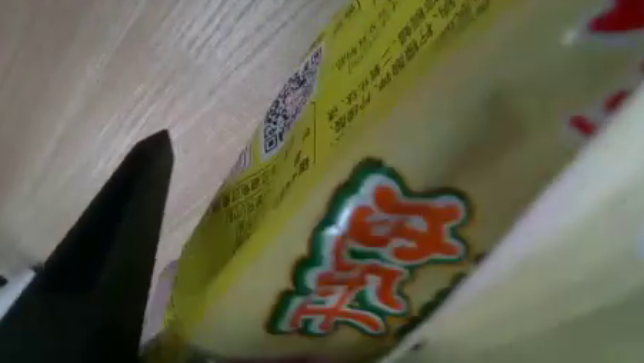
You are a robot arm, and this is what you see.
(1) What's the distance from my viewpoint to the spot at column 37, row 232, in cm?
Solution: 33.2 centimetres.
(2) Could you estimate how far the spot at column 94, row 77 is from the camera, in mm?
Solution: 238 millimetres.
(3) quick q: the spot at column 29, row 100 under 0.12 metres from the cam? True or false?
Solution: False.
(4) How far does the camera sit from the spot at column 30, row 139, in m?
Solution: 0.285 metres.
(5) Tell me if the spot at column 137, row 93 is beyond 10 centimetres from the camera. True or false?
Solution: True.
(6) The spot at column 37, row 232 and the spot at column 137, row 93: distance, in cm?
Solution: 17.7 centimetres.
